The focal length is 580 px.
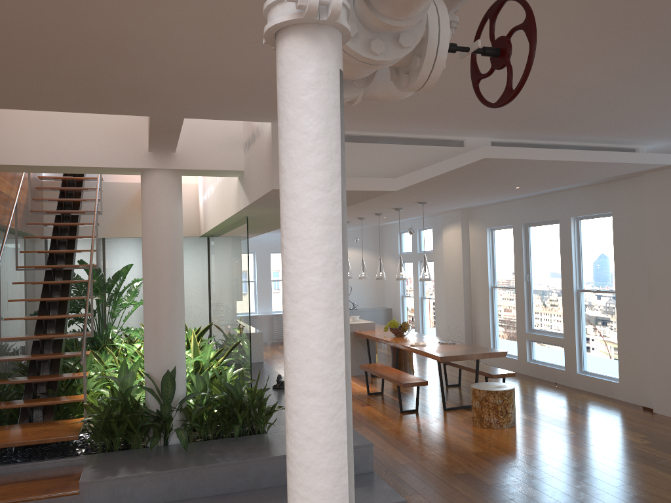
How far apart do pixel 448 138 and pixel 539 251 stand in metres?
4.94

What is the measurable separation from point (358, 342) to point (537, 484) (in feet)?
16.2

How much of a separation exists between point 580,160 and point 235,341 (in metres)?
4.02

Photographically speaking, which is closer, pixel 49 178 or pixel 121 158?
pixel 121 158

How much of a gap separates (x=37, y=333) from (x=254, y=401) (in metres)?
2.28

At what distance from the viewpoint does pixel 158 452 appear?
4.42 metres

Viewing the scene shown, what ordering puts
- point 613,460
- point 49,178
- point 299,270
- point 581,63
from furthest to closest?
1. point 49,178
2. point 613,460
3. point 581,63
4. point 299,270

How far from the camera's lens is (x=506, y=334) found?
956 cm

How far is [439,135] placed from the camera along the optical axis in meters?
4.35

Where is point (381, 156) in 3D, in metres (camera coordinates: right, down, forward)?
(0.33, -0.68, 4.20)

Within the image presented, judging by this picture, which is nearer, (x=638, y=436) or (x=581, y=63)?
(x=581, y=63)

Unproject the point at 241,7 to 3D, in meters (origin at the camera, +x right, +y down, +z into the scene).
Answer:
(-0.34, -0.89, 2.13)

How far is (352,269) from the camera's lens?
1394cm

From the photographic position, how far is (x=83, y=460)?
4373 mm

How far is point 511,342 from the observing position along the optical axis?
30.9ft

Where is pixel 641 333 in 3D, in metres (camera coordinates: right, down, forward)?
(3.61, 0.96, 6.85)

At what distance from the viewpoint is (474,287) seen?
1031 centimetres

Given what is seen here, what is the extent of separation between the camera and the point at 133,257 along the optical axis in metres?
8.72

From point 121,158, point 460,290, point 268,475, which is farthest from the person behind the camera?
point 460,290

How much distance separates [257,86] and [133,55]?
0.69 metres

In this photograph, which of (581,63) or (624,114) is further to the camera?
(624,114)

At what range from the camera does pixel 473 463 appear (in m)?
5.06

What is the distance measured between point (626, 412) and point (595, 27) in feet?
17.9
